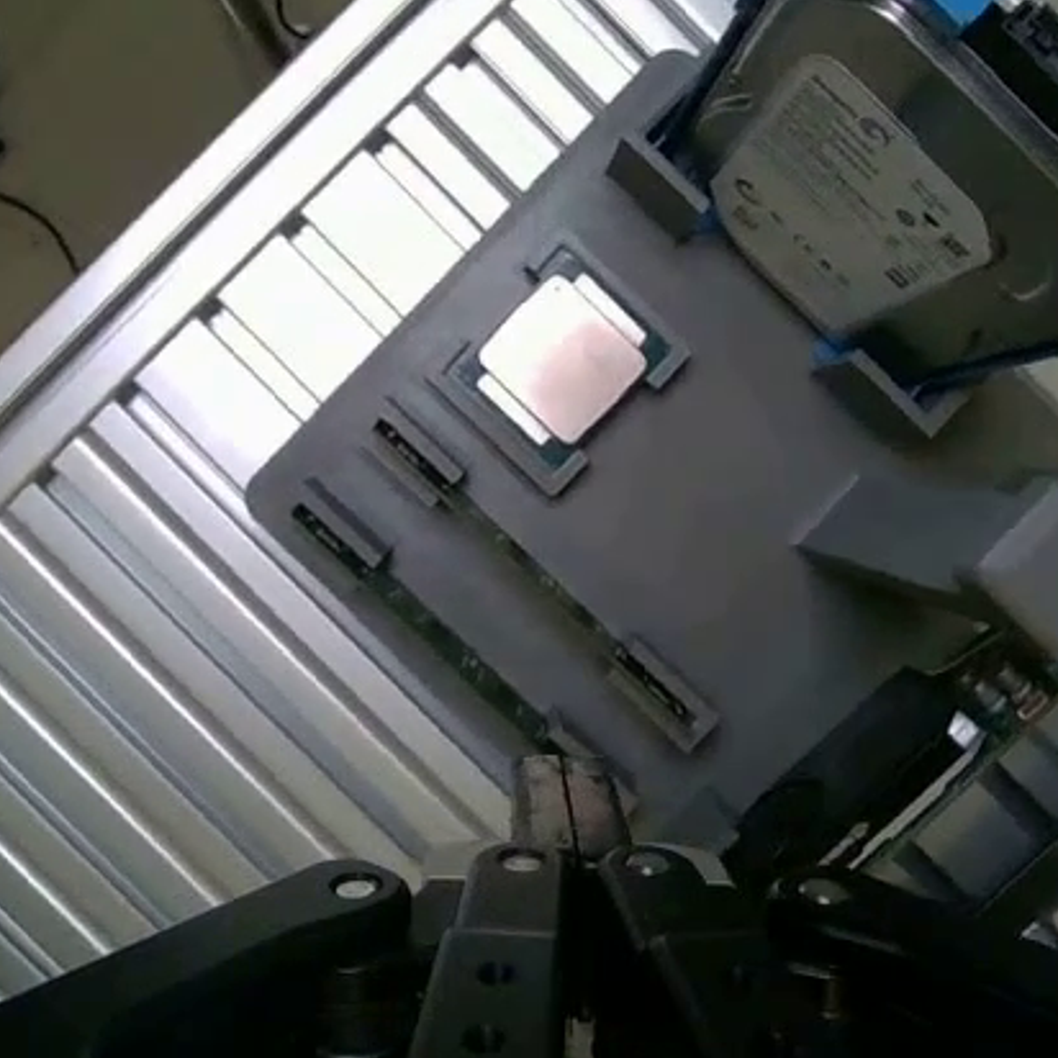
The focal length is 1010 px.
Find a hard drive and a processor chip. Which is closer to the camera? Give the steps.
Hard drive: pixel (956, 199), depth ≈ 21.0 cm
Processor chip: pixel (563, 358), depth ≈ 31.5 cm
Comparison: 21.0 < 31.5
Closer: hard drive
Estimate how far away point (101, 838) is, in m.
0.35
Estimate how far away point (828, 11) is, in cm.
19.4
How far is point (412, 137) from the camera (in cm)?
33.6
